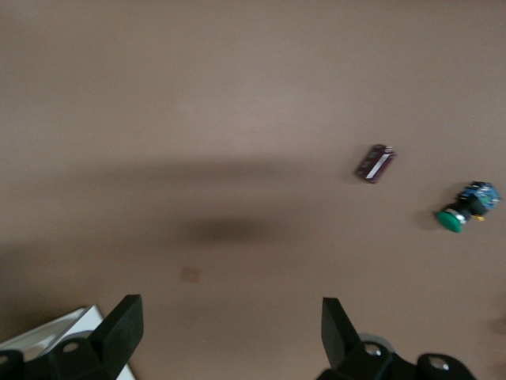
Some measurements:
What is the depth gap between the gripper fingertips and the point at <462, 210>, along the approach direction only, in centimetres? -> 26.6
Which way is the point at <462, 210> from the gripper, left or right? -> right
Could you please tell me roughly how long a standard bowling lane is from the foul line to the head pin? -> About 18.3 metres (60 feet)
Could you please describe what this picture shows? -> Two small objects, one a dark wrapped-looking bar and the other a toy-like item with a green end, lie on a plain brownish surface, with black gripper fingers and part of a white object at the bottom edge.
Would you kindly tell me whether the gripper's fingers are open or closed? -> Open
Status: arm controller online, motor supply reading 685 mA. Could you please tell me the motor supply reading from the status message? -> The motor supply reading is 685 mA.
